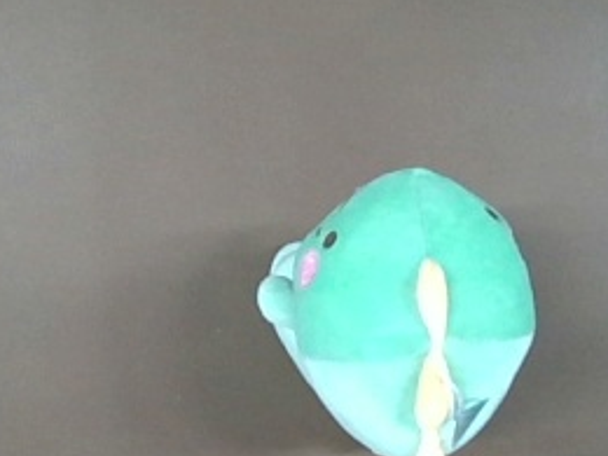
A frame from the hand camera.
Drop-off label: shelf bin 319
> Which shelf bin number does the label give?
The label gives shelf bin 319.
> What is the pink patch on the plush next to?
The pink patch is next to a small black eye.
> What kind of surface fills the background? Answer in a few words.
A plain, dark greyish-brown surface
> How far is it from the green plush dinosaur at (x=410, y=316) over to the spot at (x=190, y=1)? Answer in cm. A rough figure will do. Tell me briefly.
Close to 26 cm.
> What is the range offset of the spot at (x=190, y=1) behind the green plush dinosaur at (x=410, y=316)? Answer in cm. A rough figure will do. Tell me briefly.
The spot at (x=190, y=1) sits 17 cm further back.
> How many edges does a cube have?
A cube has 12 edges.
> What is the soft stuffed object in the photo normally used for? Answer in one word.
Play
